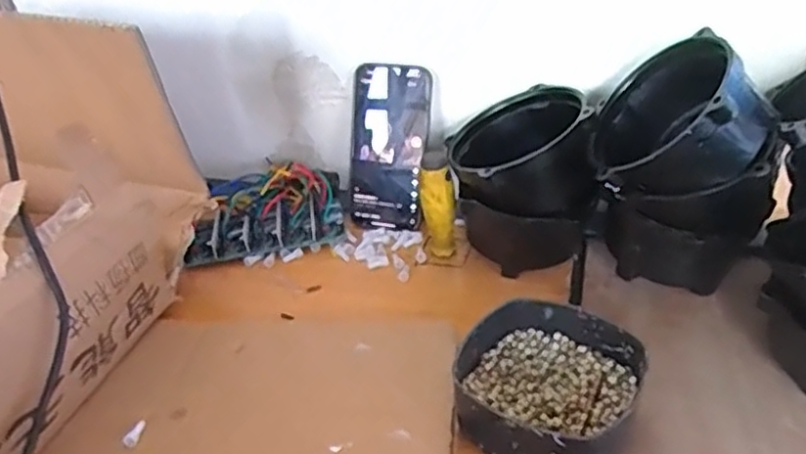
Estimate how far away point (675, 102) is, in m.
0.498
